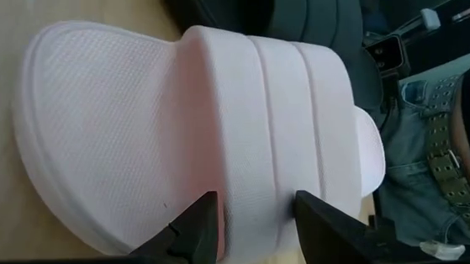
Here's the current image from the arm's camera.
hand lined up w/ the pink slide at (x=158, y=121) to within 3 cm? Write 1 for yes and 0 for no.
0

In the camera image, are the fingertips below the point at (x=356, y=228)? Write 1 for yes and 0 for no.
0.

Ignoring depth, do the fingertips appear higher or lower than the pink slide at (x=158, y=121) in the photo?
Lower.

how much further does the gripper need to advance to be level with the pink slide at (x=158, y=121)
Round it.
Roughly 1 cm.

